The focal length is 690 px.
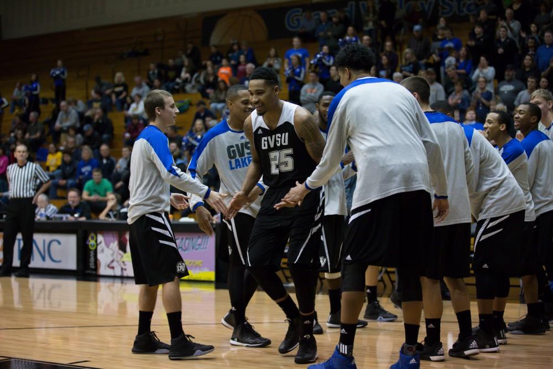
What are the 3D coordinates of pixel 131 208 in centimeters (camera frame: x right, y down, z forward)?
(-116, 20, 551)

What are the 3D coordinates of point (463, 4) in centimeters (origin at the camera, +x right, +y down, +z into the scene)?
(502, -483, 1848)

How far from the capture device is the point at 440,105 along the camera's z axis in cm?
573

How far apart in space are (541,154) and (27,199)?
376 inches

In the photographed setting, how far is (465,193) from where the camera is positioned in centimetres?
530

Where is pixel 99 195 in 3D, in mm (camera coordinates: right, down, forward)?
(-4078, 243, 15867)

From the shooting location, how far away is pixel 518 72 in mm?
14000

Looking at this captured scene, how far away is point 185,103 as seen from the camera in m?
20.2

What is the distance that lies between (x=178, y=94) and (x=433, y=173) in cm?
1737

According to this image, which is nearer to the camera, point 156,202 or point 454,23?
point 156,202

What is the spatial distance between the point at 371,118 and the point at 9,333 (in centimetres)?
423

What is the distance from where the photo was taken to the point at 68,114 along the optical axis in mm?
21359

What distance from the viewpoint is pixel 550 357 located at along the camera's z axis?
213 inches

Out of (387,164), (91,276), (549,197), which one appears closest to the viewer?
(387,164)

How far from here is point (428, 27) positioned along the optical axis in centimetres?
1825

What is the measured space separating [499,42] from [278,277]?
432 inches

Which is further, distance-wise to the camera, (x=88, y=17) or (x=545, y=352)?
(x=88, y=17)

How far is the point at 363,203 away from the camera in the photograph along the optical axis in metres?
4.23

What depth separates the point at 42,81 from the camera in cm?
2678

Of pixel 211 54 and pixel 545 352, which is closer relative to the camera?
pixel 545 352

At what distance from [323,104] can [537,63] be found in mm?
8570

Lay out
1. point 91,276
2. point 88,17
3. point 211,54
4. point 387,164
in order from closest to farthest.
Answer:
point 387,164
point 91,276
point 211,54
point 88,17

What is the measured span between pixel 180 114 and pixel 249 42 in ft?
13.0
